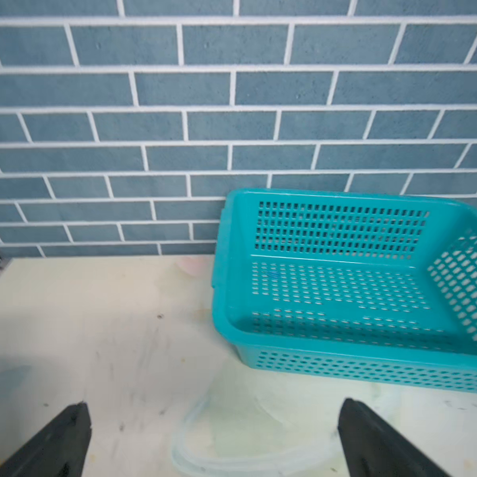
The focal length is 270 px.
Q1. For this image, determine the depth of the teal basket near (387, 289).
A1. 40.5 centimetres

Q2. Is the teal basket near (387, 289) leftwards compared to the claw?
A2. no

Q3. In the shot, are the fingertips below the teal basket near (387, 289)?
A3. yes

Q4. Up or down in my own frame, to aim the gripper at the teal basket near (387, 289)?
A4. down

